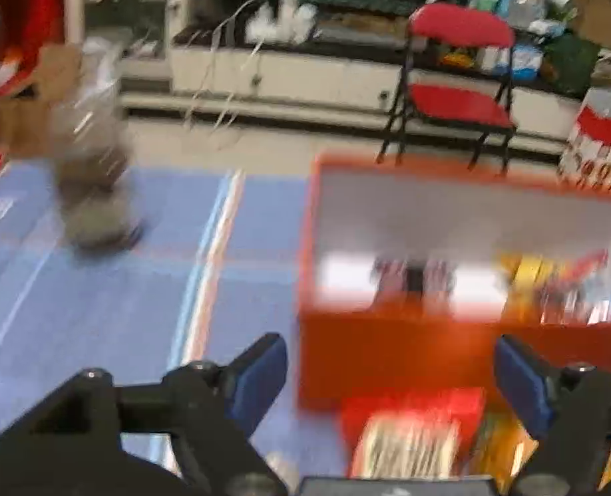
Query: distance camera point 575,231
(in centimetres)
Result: Point 575,231 sits about 40.0 centimetres away.
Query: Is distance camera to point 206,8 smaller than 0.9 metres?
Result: No
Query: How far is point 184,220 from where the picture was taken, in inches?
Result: 18.7 inches or so.
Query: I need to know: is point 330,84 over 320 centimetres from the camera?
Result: No
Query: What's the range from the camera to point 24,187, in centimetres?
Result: 50.8 centimetres, roughly.
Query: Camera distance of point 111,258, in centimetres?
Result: Depth: 42.3 centimetres.
